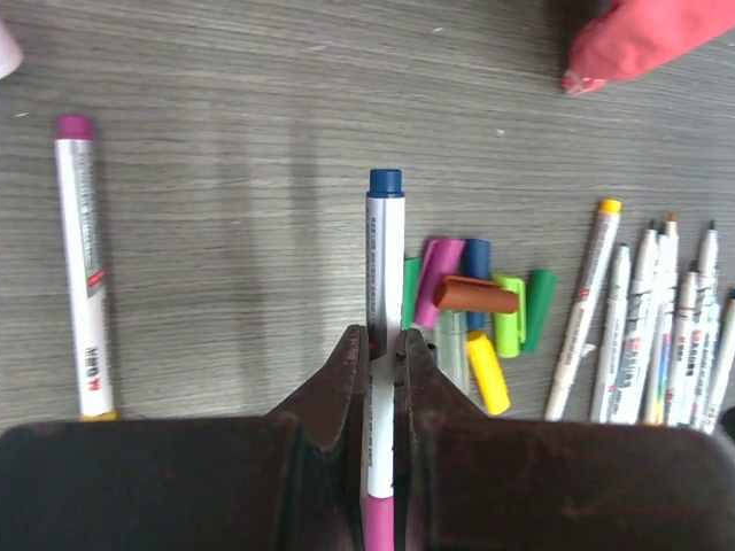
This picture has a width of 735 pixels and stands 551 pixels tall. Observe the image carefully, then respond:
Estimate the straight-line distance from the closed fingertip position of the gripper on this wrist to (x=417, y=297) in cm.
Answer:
7.3

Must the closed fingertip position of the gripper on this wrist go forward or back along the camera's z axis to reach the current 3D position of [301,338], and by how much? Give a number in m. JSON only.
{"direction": "forward", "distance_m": 0.058}

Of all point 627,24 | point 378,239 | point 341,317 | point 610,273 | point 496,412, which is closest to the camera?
point 378,239

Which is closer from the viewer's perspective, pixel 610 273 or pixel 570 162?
pixel 570 162

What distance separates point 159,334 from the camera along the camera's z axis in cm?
18.6

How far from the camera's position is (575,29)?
24.1 cm

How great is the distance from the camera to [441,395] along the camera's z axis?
0.090 metres

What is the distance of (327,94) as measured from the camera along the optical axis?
198mm

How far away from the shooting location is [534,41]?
0.232 m

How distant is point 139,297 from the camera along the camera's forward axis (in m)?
0.182

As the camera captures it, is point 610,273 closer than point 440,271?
No

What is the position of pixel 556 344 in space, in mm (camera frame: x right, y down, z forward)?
(101, 37, 262)

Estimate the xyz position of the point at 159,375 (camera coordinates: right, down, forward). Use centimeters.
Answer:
(-7.8, 3.8, 18.8)

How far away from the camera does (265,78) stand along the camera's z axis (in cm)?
18.9

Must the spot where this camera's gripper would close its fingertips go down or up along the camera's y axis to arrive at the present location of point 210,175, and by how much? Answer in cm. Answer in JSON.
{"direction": "up", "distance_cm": 5.6}

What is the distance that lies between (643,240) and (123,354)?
265 millimetres

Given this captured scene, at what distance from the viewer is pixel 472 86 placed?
0.732 ft

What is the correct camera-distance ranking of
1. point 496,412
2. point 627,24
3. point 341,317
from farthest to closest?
point 496,412, point 341,317, point 627,24

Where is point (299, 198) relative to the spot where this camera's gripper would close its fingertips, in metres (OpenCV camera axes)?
(-0.030, -0.050, 0.050)

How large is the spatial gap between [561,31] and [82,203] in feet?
0.731

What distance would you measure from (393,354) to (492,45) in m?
0.172

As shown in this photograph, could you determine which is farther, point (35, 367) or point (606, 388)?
point (606, 388)

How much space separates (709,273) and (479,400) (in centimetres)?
17.2

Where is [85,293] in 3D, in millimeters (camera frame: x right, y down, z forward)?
(-92, 6, 165)

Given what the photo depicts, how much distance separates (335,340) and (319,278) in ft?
0.092

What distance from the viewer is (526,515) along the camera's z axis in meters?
0.030

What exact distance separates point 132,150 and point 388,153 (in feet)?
0.322
